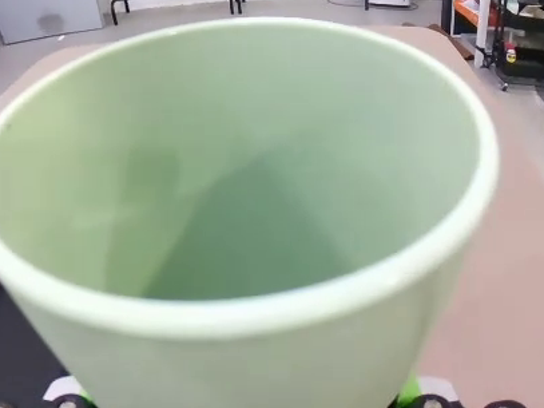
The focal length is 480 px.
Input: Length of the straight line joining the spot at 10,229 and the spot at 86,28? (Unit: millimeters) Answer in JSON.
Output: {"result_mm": 4151}
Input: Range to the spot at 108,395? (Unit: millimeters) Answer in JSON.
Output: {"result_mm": 66}
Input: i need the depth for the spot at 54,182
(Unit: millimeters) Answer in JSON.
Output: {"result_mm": 91}
